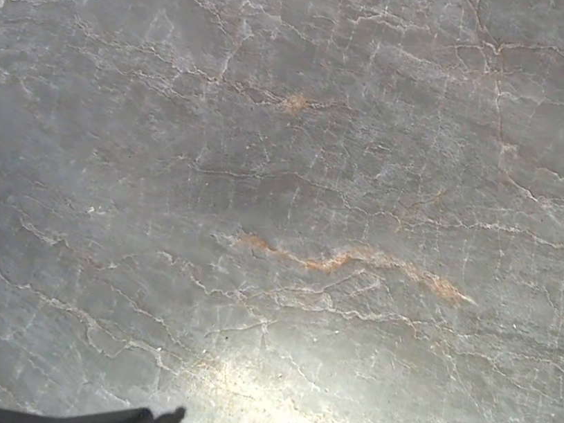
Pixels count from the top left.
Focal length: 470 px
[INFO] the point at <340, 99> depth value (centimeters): 33.8
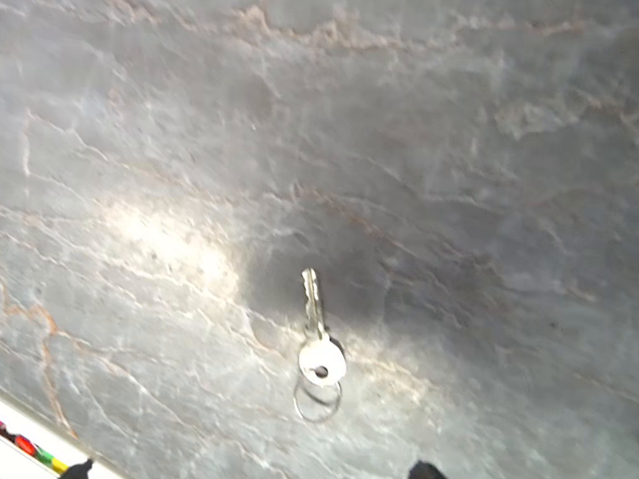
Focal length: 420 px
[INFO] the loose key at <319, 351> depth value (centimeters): 15.1
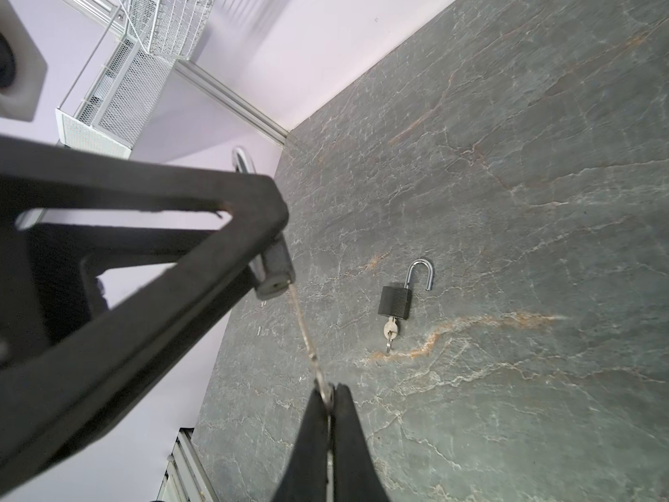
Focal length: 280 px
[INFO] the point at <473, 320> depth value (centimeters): 23.2
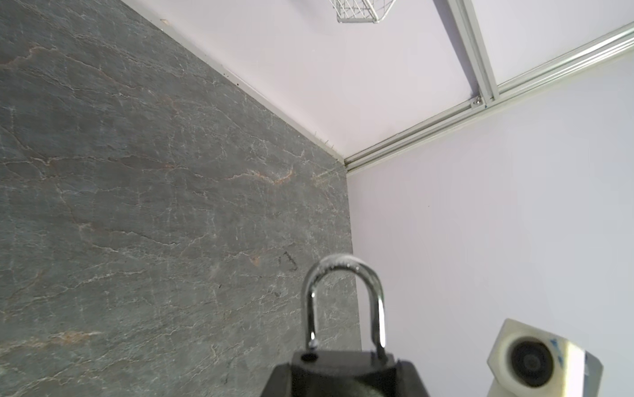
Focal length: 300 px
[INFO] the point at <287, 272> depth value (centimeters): 54.3
